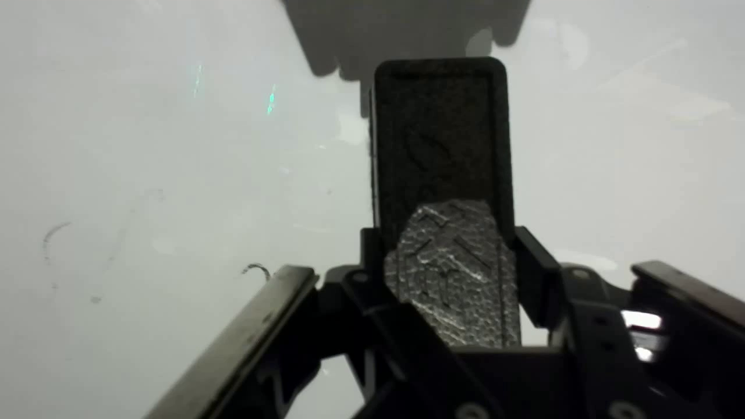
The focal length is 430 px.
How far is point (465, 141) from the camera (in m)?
0.15
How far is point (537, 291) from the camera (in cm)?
13.6
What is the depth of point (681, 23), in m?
0.28
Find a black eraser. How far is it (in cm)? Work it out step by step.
Location: (443, 133)
Edges: (373, 207), (512, 200)
Span in pixels = √((512 − 373)² + (207 − 200)²) = 139 px
Real span ≈ 4.9 cm
Distance from the camera = focal length × real span / span in pixels = 430 × 4.9 / 139 = 15.2 cm
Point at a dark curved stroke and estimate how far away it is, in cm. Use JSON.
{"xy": [256, 266], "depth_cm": 23.0}
